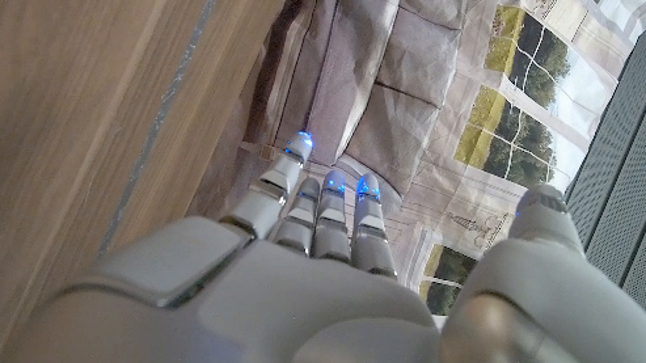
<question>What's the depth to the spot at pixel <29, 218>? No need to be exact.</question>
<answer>10 inches</answer>
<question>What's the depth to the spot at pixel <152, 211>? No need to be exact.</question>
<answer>18 inches</answer>
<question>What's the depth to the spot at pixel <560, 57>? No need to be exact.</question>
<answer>24 inches</answer>
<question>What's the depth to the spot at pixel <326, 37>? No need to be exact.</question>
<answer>23 inches</answer>
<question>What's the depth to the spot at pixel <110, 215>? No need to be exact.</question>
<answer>14 inches</answer>
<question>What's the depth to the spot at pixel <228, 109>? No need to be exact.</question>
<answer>23 inches</answer>
